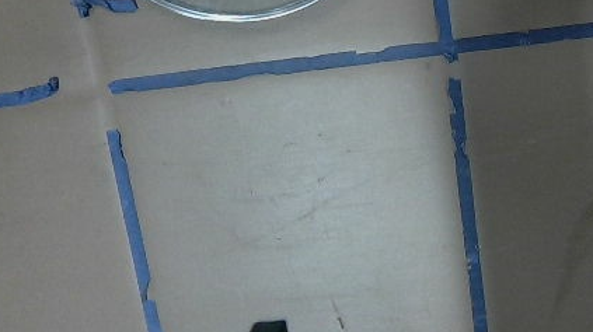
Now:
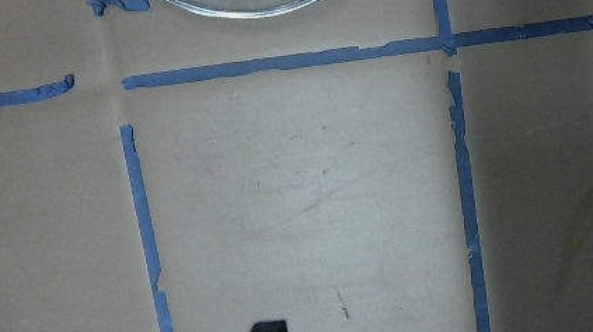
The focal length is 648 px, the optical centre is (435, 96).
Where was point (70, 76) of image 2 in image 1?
[54, 79]
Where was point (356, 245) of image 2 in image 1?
[352, 255]
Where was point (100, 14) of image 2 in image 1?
[85, 15]
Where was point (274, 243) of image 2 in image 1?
[267, 252]
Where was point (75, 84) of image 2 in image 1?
[59, 88]
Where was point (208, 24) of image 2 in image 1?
[198, 27]
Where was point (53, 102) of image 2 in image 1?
[37, 106]
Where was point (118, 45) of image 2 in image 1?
[104, 47]
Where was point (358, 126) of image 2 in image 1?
[355, 134]
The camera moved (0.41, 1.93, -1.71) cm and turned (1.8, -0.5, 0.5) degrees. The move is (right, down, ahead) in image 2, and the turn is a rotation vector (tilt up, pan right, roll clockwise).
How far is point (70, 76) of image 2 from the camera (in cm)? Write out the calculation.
Same point in image 1: (54, 79)
Lens distortion: small
With the camera's turn undone = (54, 79) rotated by (-1.8, 0.5, -0.5) degrees = (62, 103)
Parallax in y = 103 - 76 = 27 px
Pixels from centre = 103 - 96 = 7 px
Depth = (focal length · move down - pixels from centre · move ahead) / parallax = (648 · 1.93 - 7 · (-1.71)) / 27 = (1250.64 - (-11.97)) / 27 = 1262.61 / 27 = 46.8 cm
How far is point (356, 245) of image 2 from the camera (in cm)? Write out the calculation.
Same point in image 1: (352, 255)
Lens distortion: small
With the camera's turn undone = (352, 255) rotated by (-1.8, 0.5, -0.5) degrees = (359, 277)
Parallax in y = 277 - 245 = 32 px
Pixels from centre = 277 - 96 = 181 px
Depth = (focal length · move down - pixels from centre · move ahead) / parallax = (648 · 1.93 - 181 · (-1.71)) / 32 = (1250.64 - (-309.51)) / 32 = 1560.15 / 32 = 48.8 cm
